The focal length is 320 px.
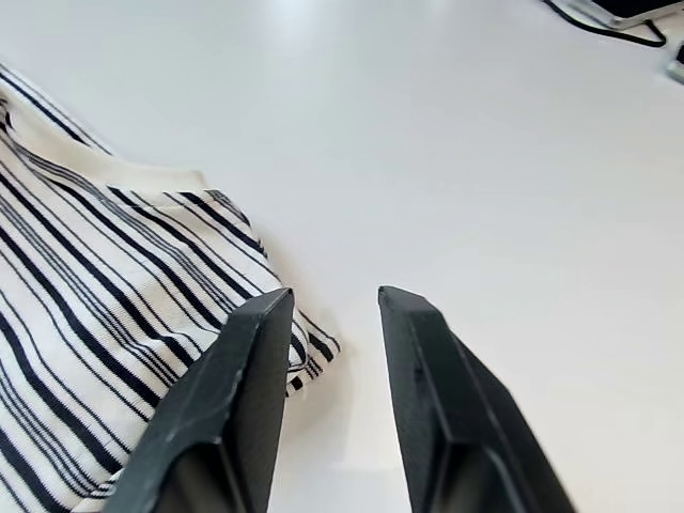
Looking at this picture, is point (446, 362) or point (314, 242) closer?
point (446, 362)

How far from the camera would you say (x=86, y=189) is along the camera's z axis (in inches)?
7.32

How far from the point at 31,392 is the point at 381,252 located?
0.169m

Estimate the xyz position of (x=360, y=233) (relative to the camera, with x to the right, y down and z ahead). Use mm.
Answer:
(11, -24, 191)

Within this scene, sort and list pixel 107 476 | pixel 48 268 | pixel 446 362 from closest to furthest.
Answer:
pixel 446 362
pixel 107 476
pixel 48 268

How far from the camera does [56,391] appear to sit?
0.423ft

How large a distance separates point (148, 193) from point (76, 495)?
0.146 m

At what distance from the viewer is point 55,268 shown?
160 millimetres

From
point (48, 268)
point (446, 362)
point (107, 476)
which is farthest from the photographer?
point (48, 268)

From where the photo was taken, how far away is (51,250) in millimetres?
166

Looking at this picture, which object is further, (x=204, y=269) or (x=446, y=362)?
(x=204, y=269)

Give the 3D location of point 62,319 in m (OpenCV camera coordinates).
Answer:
(-0.125, 0.020, 0.146)

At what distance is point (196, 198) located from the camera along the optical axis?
18.8 centimetres

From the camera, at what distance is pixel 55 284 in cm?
15.5

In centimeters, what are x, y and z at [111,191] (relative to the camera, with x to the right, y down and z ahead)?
(-13.1, -4.7, 18.6)

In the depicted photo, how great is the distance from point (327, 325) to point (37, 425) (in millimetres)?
120

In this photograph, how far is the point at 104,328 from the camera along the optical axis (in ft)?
0.472

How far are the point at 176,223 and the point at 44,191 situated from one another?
81mm

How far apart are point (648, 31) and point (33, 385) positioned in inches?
26.27

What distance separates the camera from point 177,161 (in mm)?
207

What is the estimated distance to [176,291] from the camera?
15.9 centimetres

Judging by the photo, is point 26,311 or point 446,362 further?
point 26,311

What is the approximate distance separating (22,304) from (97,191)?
71 mm
